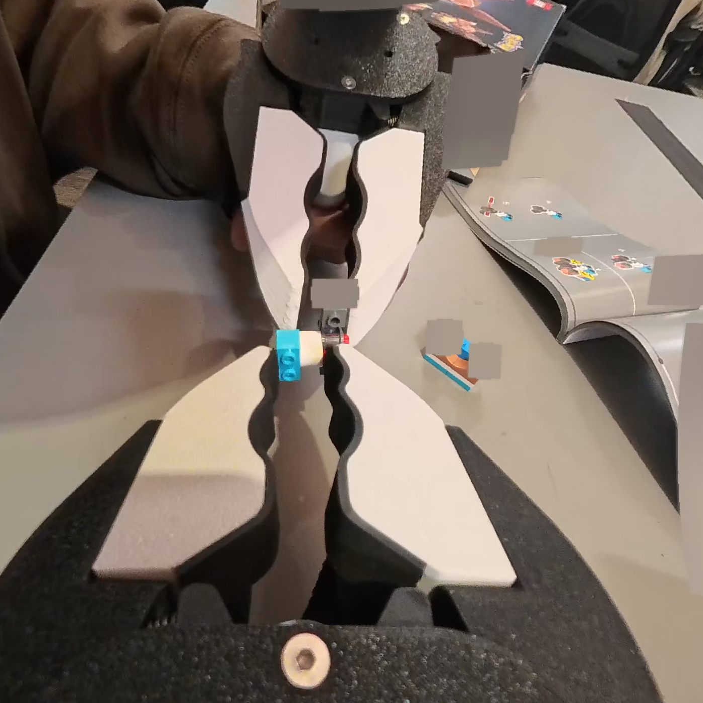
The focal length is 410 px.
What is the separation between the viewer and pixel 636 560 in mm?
203

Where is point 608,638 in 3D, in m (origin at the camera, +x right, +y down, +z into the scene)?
(0.035, 0.041, 0.059)

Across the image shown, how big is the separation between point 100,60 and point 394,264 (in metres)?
0.231

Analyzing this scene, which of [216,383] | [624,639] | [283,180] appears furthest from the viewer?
[283,180]

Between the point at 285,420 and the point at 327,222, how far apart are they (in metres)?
0.101

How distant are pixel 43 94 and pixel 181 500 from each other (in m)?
0.309

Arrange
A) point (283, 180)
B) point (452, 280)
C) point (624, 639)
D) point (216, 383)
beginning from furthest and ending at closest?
point (452, 280) → point (283, 180) → point (216, 383) → point (624, 639)

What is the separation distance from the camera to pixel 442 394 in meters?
0.235

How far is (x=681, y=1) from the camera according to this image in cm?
167.4

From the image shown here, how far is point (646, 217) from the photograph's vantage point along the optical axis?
429mm

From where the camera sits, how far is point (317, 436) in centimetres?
19.9

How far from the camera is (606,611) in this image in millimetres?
63

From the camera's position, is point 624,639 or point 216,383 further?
point 216,383

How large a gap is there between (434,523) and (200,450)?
48mm

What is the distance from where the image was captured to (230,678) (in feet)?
0.145

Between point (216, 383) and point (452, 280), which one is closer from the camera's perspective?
point (216, 383)

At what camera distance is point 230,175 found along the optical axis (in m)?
0.259

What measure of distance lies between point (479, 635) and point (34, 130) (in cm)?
32.1

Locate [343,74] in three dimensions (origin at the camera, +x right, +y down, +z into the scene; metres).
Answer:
(-0.005, -0.108, 0.168)

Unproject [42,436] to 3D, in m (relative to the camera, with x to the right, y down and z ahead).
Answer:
(-0.137, 0.038, 0.162)

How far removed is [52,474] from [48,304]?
0.099 meters

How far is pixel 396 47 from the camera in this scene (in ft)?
0.581
